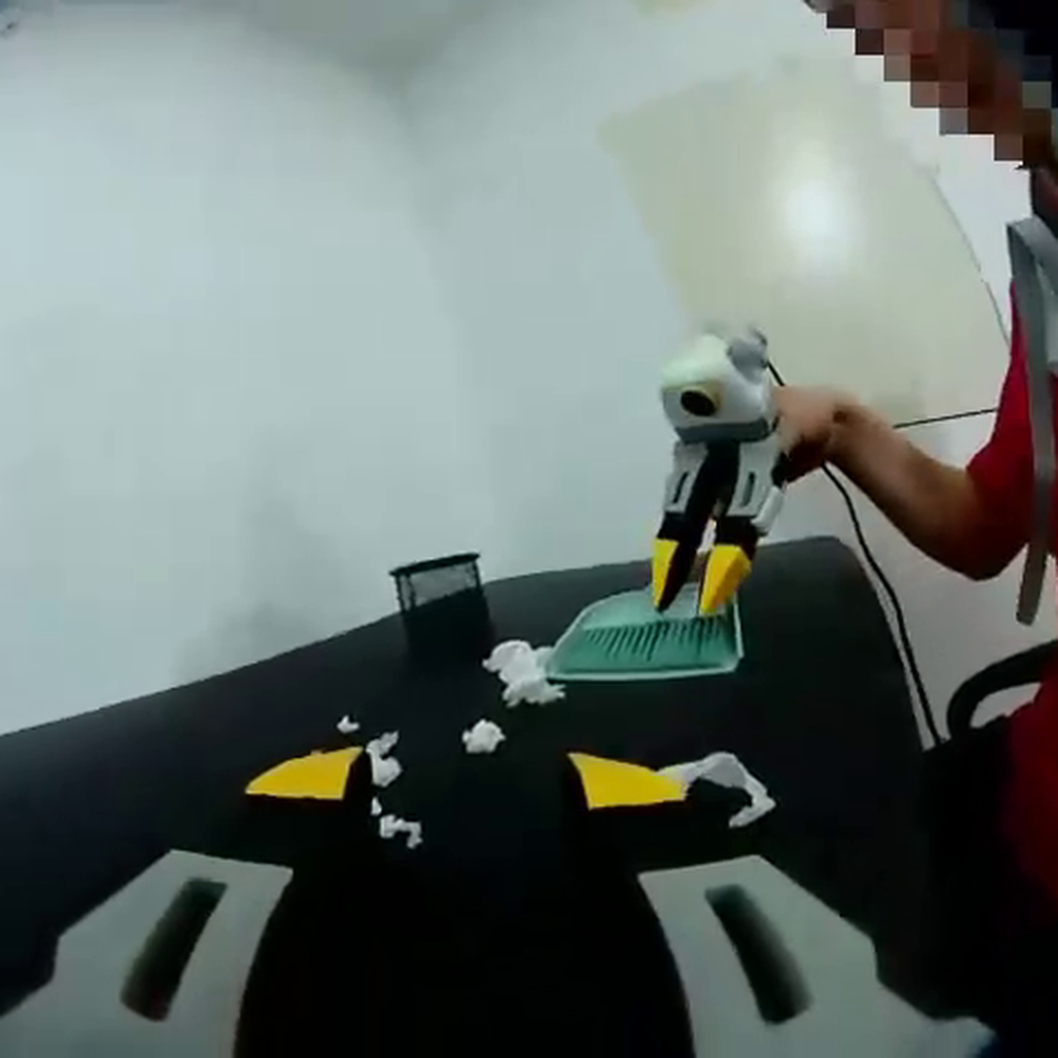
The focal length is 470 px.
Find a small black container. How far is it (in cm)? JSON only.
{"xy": [444, 611], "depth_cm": 44.2}
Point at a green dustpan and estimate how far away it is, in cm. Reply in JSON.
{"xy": [620, 638], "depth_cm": 34.3}
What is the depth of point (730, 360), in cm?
24.6
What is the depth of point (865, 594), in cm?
28.9
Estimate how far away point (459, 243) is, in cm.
93.3
